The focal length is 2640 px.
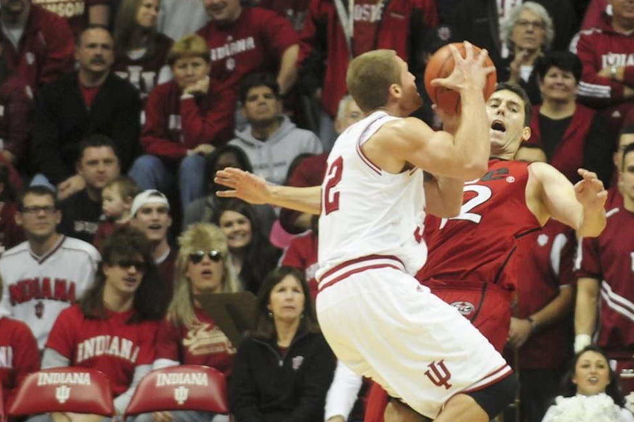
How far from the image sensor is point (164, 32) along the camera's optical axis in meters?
24.8

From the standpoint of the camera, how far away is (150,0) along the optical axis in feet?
77.8

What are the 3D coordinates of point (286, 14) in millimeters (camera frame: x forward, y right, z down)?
(24890, -289, -1851)

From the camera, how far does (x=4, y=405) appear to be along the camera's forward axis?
17863 millimetres

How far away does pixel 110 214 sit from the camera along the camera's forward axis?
21190 millimetres

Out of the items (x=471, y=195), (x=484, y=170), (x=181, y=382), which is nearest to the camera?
(x=484, y=170)

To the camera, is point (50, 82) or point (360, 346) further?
point (50, 82)

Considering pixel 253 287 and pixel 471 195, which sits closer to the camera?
pixel 471 195

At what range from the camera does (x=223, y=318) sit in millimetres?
18314

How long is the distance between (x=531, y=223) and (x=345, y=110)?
7420mm

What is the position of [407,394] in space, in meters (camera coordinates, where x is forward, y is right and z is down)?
(11.85, 0.40, 0.82)

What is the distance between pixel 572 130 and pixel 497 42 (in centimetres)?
181

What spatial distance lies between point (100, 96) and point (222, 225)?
134 inches

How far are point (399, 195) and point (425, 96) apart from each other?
9292 mm

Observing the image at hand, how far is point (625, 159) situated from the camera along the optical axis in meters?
18.6

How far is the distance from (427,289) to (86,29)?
12.3 m

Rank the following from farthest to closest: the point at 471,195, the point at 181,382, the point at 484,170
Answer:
the point at 181,382 > the point at 471,195 > the point at 484,170

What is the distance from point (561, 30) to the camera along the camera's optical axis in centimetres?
2245

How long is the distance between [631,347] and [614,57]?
3954 mm

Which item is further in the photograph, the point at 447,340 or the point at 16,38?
the point at 16,38

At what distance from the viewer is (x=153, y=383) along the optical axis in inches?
690

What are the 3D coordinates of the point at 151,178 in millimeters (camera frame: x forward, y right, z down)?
(22345, -1397, -276)

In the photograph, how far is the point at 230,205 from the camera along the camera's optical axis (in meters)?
20.5
